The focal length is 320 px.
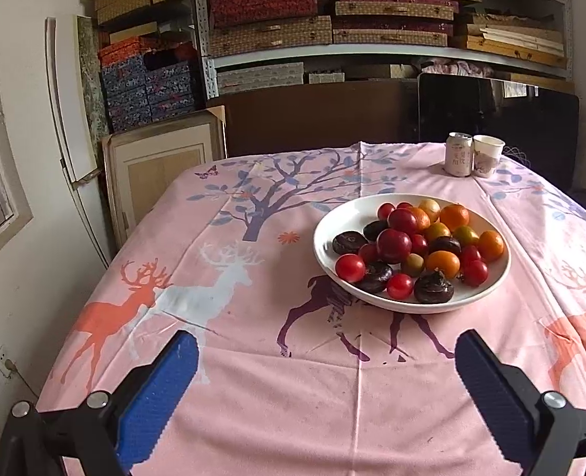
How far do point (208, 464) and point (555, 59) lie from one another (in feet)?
6.568

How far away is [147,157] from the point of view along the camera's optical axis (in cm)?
135.3

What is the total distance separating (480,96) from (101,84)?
1871 mm

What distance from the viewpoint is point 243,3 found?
3.343 ft

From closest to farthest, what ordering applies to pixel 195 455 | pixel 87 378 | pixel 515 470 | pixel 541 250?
pixel 515 470
pixel 195 455
pixel 87 378
pixel 541 250

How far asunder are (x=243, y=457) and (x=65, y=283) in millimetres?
1356

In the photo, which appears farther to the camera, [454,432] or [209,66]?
[209,66]

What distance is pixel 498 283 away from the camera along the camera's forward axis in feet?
0.927

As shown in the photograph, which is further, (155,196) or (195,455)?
(155,196)

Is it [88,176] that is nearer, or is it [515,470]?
[515,470]

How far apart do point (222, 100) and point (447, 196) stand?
3.714 feet

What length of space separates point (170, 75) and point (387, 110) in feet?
3.443

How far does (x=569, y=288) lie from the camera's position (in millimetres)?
290

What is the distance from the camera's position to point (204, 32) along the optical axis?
1.156m

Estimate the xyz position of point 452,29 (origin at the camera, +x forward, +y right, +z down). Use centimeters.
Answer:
(115.5, 74.5, -103.8)

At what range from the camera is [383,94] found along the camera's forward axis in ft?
4.098

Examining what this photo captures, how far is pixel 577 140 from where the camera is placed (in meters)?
1.104

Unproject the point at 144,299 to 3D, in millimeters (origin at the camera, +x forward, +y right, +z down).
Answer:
(380, -198, 78)

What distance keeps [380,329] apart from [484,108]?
1.324 metres

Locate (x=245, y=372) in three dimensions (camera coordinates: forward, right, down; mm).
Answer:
(278, -47, 126)

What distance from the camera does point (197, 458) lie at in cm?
20.0

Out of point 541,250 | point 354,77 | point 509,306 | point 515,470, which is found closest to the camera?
point 515,470

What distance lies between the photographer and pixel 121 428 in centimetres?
6.0
